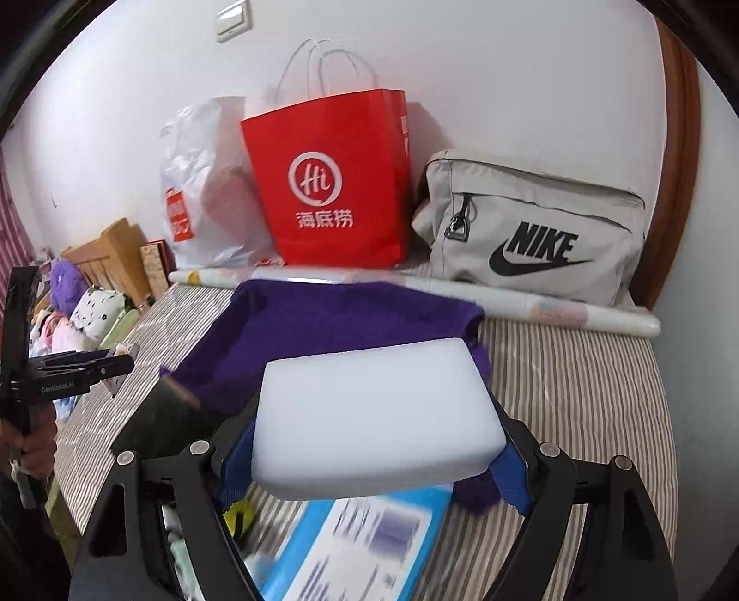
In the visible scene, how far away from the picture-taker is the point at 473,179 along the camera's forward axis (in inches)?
12.51

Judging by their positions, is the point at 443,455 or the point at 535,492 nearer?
the point at 535,492

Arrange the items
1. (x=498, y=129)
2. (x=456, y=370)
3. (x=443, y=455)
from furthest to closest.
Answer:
1. (x=498, y=129)
2. (x=456, y=370)
3. (x=443, y=455)

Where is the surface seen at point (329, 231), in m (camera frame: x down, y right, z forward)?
(-0.128, -0.072, 0.424)

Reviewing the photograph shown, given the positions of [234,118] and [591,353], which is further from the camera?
[234,118]

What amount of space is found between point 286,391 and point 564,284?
13.74 inches

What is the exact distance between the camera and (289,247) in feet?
1.549

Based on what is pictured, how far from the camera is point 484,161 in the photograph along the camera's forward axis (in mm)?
301

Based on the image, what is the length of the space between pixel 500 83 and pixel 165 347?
26.72 inches

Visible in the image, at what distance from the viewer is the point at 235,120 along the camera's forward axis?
13.88 inches

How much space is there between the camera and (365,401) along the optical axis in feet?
0.299

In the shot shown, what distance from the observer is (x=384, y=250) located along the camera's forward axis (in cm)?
42.2

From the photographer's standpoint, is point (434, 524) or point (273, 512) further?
point (273, 512)

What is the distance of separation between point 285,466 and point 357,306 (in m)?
0.294

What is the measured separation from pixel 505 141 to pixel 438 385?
436 mm

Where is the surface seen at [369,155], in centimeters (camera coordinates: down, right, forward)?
(-20.5, -0.8, 32.7)

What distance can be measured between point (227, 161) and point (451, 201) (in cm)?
36.2

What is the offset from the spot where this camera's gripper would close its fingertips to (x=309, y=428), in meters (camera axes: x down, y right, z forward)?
(0.000, -0.022, -0.045)

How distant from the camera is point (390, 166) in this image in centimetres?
33.5

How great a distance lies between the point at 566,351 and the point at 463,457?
30.3 centimetres

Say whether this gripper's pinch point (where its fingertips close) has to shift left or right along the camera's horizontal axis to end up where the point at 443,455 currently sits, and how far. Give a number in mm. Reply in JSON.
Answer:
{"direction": "right", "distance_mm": 19}

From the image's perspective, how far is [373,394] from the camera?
3.68 inches

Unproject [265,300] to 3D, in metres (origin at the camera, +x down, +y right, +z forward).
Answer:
(-0.021, -0.163, 0.403)

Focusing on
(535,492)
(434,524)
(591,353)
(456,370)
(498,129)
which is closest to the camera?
(535,492)

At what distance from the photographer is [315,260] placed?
0.471m

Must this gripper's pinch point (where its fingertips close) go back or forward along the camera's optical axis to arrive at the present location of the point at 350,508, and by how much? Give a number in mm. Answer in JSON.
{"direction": "forward", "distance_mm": 26}

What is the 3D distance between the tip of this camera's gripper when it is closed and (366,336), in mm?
213
